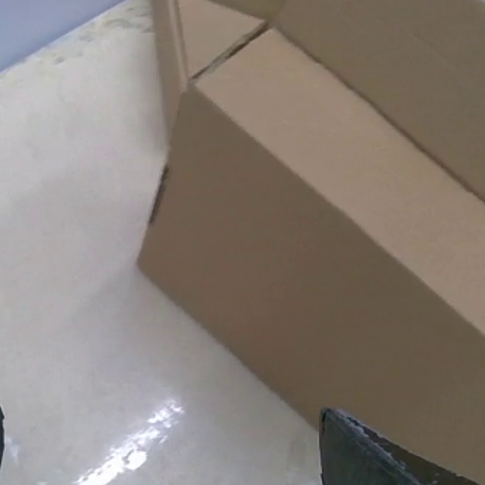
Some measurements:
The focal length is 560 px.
Which side edge of the image, left or right, would the box at (364, 282) reach first if pushed sideways along the shortest route out?
A. left
B. right
Answer:
B
Would the box at (364, 282) be on the right or left hand side of a person looking over the camera's shoulder?
A. left
B. right
Answer:
B
